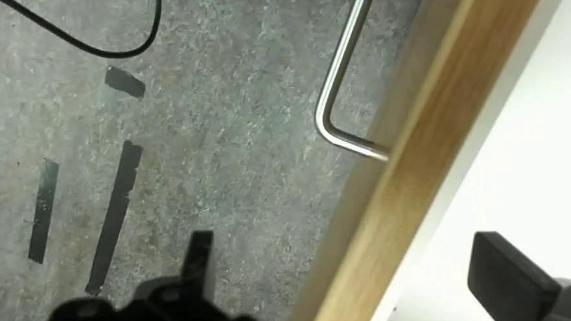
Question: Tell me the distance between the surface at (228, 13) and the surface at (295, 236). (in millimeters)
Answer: ~517 mm

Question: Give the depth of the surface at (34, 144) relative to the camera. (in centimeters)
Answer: Estimated at 119.3 cm.

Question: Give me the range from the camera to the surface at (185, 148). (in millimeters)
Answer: 1104 mm, roughly.

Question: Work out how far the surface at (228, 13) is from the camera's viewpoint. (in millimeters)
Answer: Approximately 988 mm.

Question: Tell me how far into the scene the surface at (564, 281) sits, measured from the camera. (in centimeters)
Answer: I'd estimate 28.8 cm.

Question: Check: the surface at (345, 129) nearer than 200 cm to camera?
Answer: yes

